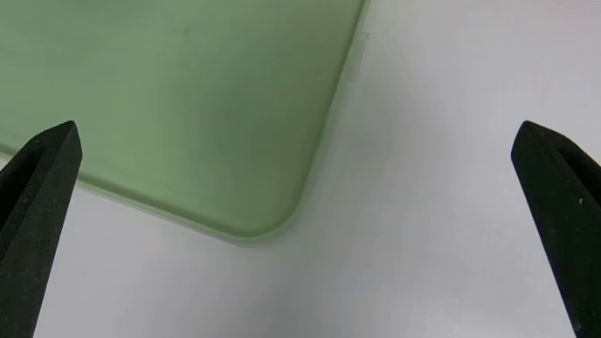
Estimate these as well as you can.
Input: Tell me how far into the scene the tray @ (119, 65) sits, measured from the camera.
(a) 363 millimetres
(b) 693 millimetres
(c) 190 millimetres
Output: (a) 363 millimetres
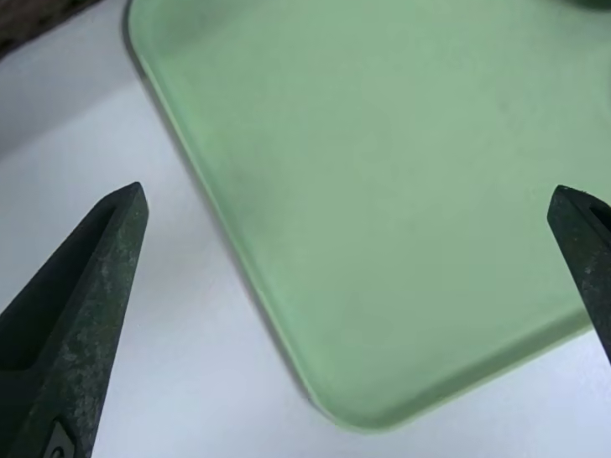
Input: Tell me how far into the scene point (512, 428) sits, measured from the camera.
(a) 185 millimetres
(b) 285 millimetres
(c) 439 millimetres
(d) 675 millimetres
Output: (b) 285 millimetres
